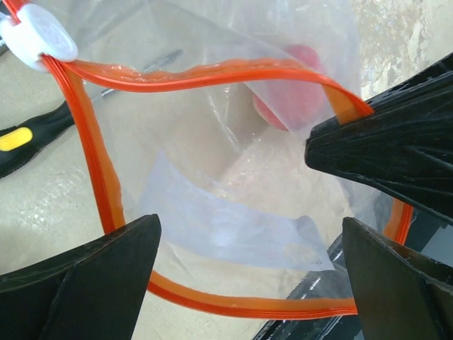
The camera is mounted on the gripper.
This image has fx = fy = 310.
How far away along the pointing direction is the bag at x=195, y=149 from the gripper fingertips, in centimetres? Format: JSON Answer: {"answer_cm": 14.0}
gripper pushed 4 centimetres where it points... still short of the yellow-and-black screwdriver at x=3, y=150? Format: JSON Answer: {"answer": true}
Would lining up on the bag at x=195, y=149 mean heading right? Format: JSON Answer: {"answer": false}
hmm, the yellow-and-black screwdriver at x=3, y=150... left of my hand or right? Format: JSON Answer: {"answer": "left"}
